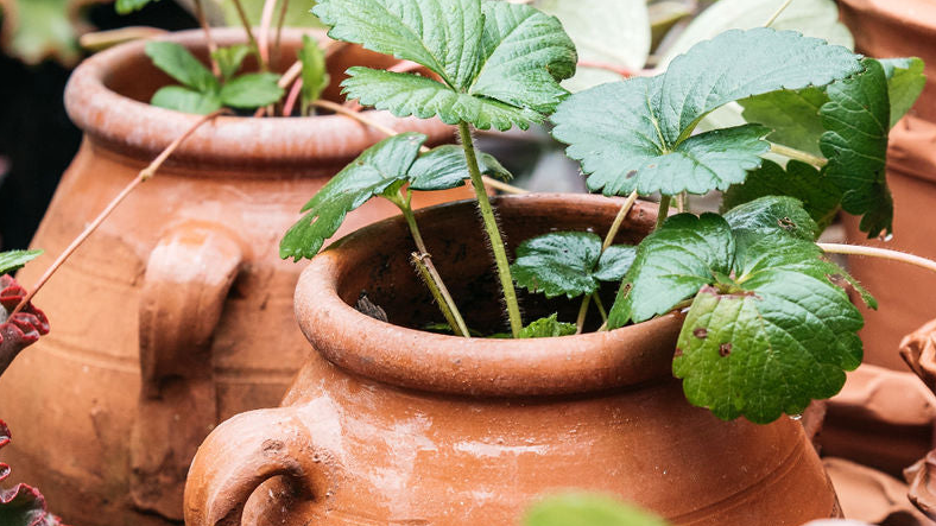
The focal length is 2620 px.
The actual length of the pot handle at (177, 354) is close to 4.1 inches.
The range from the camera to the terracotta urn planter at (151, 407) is 36.4 inches.
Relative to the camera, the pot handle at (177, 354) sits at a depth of 35.8 inches.
